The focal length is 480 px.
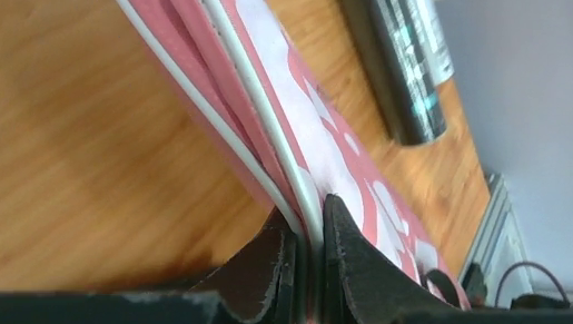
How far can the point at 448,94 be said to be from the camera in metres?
0.73

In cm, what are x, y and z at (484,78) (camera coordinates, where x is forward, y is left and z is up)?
(79.3, -33.7, 14.2)

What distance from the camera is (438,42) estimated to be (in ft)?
1.85

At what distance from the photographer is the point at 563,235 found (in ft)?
2.91

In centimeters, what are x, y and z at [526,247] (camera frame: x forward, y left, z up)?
(95.1, -48.9, -17.4)

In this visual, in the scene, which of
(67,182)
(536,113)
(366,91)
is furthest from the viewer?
(536,113)

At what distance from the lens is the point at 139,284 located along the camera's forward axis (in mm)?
333

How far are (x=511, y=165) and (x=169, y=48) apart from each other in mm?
865

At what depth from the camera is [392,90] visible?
0.54 meters

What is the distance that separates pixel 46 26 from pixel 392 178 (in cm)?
41.4

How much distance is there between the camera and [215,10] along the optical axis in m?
0.12

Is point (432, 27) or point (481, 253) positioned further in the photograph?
point (481, 253)

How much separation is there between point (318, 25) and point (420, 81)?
0.433 ft

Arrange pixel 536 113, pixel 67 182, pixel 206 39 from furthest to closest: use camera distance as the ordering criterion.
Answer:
1. pixel 536 113
2. pixel 67 182
3. pixel 206 39

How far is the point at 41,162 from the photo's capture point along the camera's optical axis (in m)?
0.29

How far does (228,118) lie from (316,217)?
33 millimetres

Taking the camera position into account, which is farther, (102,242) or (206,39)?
(102,242)

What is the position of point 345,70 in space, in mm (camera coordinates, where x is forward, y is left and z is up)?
(529, -66, 102)

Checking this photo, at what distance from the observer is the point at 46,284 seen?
0.29m

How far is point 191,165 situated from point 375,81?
0.27 m

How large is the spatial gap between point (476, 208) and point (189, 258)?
577mm

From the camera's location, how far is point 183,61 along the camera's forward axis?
0.400 feet

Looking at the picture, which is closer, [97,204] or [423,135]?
[97,204]
